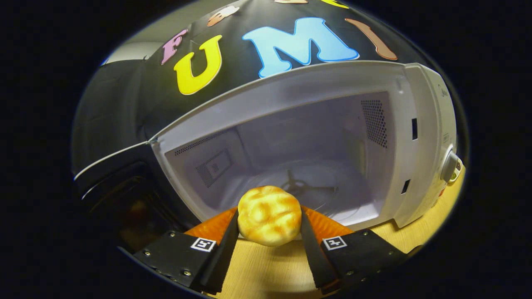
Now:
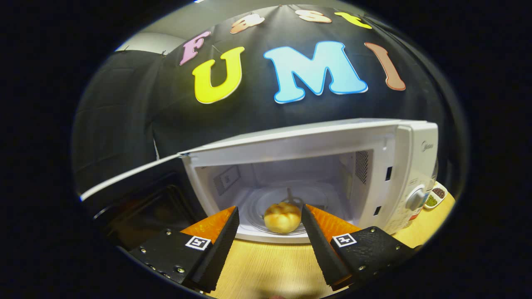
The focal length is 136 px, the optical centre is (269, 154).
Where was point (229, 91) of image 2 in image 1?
[211, 77]
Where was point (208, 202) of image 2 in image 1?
[189, 196]
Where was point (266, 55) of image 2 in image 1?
[244, 37]
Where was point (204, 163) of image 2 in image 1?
[174, 144]
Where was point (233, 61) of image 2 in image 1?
[212, 49]
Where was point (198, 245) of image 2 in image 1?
on the gripper
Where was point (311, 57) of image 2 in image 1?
[292, 32]
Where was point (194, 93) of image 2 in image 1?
[177, 87]
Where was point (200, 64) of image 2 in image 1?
[180, 59]
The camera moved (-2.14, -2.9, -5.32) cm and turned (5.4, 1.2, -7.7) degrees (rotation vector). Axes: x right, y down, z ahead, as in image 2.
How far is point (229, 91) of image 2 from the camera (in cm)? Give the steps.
In image 1: (211, 77)
Lens distortion: too large to triangulate
Depth ≈ 49.3 cm
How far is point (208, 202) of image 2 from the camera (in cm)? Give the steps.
In image 1: (189, 196)
Lens distortion: too large to triangulate
Depth ≈ 21.1 cm
